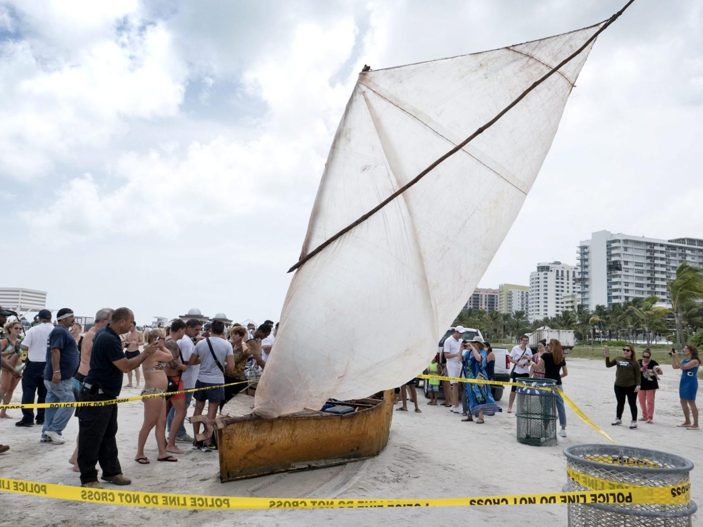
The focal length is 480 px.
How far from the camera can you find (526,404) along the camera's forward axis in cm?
891

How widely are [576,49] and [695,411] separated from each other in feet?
29.4

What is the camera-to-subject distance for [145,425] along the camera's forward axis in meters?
6.31

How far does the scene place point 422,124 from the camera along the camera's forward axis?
632 centimetres

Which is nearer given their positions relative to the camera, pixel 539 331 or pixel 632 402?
pixel 632 402

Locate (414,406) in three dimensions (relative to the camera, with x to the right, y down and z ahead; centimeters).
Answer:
(165, 379, 1264)

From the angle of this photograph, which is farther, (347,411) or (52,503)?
(347,411)

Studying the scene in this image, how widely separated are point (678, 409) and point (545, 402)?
8.18 meters

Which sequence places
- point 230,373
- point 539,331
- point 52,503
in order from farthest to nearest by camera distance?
point 539,331 > point 230,373 > point 52,503

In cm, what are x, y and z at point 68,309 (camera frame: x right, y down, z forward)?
(-459, 75, 757)

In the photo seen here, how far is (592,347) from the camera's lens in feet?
190

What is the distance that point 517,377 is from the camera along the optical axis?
35.7 feet

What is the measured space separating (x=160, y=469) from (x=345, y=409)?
310cm

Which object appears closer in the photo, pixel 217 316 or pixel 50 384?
pixel 50 384

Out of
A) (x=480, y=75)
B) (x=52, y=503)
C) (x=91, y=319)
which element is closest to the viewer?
(x=52, y=503)

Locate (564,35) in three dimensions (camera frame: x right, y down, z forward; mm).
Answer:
(2859, -3070, 6484)

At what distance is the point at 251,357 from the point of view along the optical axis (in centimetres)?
964

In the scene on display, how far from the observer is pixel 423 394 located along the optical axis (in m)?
15.3

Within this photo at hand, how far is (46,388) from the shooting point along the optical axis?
7581mm

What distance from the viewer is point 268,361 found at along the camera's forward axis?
5664 millimetres

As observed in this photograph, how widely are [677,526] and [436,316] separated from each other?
3.19 m

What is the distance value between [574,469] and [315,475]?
331cm

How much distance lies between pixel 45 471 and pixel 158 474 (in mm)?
1413
